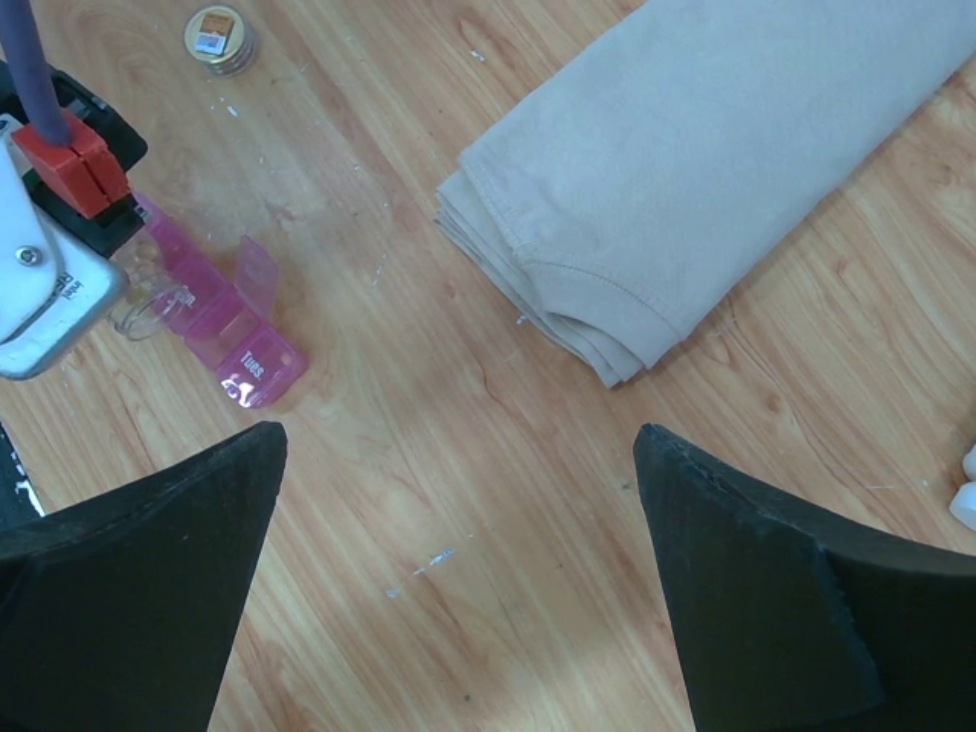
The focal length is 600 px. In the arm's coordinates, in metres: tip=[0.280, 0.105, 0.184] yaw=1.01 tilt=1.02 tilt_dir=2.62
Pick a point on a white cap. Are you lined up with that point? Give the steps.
White cap: pixel (964, 504)
Spot straight below the gripper: (489, 448)
Error right in the picture: about 0.226 m
Error up in the picture: about -0.025 m
Picture right, in the arm's axes = (cos(yaw), sin(yaw)) = (cos(1.01), sin(1.01)) = (0.532, 0.847)
Picture up, in the arm's axes = (-sin(yaw), cos(yaw)) = (-0.847, 0.532)
Move = error right * picture right + error up * picture up = 0.226 * (0.532, 0.847) + (-0.025) * (-0.847, 0.532) = (0.141, 0.178) m
New position = tip + move = (0.280, 0.105) + (0.141, 0.178) = (0.421, 0.283) m
Distance to move = sqrt(0.141^2 + 0.178^2) = 0.227 m
Lined up (within 0.02 m)? 0.227 >= 0.02, so no
